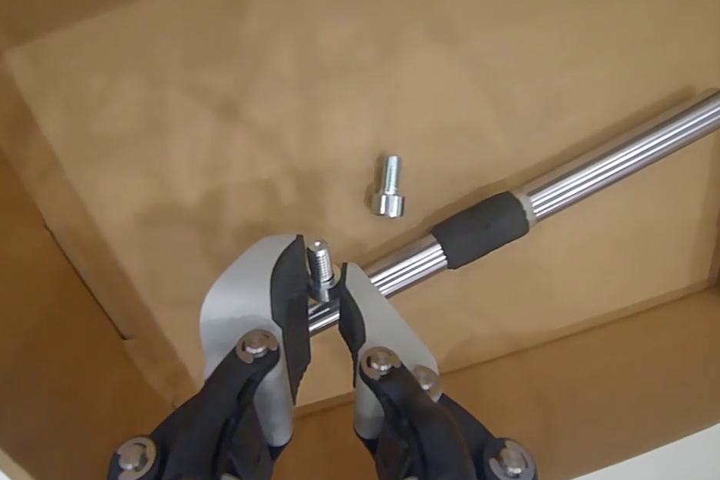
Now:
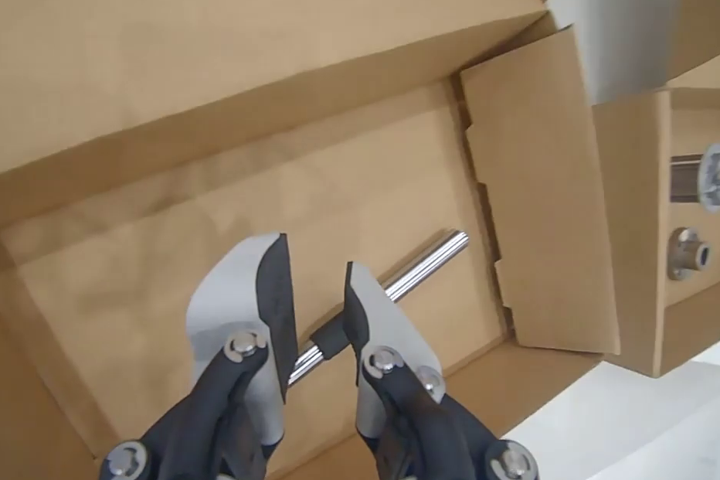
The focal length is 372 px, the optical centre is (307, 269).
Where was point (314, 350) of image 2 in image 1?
[434, 250]
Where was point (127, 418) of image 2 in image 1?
[164, 298]
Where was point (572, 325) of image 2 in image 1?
out of view
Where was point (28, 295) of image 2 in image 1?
[22, 103]
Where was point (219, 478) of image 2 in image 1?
on the gripper
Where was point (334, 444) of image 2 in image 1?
hidden
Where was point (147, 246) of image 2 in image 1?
[196, 37]
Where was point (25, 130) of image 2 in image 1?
out of view
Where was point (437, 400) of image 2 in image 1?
on the gripper
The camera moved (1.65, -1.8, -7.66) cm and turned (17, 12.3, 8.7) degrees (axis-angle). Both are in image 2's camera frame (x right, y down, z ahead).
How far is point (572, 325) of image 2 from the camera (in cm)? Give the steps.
In image 1: out of view, so can't triangulate
Depth by eye ~ 24.7 cm
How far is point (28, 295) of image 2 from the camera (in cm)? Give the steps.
In image 1: (22, 103)
Lens distortion: too large to triangulate
Depth by eye ~ 17.8 cm
